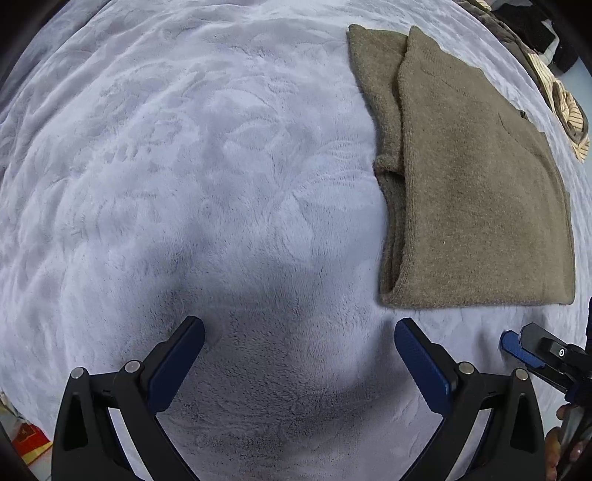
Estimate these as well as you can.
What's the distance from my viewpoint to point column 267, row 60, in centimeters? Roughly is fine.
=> 31 cm.
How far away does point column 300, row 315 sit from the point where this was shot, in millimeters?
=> 278 mm.
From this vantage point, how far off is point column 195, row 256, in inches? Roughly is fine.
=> 10 in.
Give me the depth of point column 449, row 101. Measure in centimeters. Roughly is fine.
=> 32 cm.
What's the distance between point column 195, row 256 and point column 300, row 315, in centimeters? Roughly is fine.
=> 15 cm.
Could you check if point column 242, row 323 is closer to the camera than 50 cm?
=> Yes.
